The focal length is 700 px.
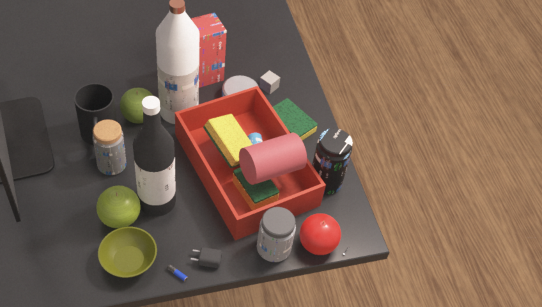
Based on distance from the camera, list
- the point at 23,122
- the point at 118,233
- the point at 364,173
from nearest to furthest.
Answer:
the point at 118,233 → the point at 23,122 → the point at 364,173

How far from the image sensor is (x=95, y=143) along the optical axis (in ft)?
4.585

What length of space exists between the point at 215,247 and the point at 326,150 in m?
0.293

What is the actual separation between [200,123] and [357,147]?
1.165 metres

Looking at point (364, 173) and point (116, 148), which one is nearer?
point (116, 148)

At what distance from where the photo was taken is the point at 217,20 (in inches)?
61.65

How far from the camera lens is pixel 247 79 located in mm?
1633

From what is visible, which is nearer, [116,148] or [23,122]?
[116,148]

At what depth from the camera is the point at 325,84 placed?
2.809 m

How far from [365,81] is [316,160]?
1.471m

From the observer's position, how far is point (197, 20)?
5.114 ft

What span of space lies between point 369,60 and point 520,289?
3.653ft

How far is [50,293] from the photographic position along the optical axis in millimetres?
1296

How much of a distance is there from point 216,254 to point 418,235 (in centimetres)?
121.8

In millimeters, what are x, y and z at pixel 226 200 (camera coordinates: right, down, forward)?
(-87, 92, 1369)

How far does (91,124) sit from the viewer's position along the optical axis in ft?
4.795

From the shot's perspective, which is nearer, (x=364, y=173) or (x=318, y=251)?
(x=318, y=251)

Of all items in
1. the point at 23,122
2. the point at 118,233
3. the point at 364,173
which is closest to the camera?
the point at 118,233

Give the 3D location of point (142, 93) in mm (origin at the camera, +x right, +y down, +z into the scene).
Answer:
(-280, -132, 1528)

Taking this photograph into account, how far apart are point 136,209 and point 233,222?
0.191 metres

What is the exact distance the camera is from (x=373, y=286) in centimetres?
226.3

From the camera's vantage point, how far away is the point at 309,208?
145.9 centimetres

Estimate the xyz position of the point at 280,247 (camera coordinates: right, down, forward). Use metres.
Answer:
(0.018, 0.178, 1.330)
